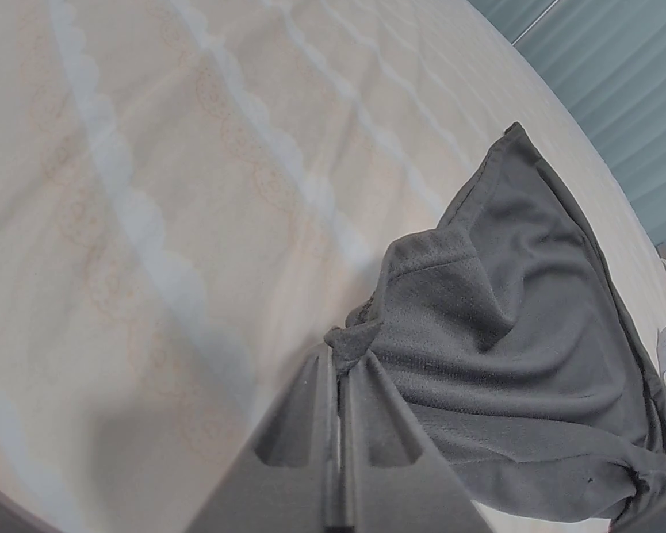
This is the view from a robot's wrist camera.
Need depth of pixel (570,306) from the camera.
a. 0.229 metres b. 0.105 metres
a. 0.229 metres
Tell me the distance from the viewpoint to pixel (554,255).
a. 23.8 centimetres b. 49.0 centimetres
a. 23.8 centimetres
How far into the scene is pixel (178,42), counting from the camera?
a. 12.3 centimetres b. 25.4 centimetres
a. 12.3 centimetres
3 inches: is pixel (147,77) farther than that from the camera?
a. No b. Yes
b. Yes
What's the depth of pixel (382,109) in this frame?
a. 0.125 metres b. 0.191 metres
b. 0.191 metres
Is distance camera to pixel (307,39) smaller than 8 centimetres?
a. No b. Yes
a. No
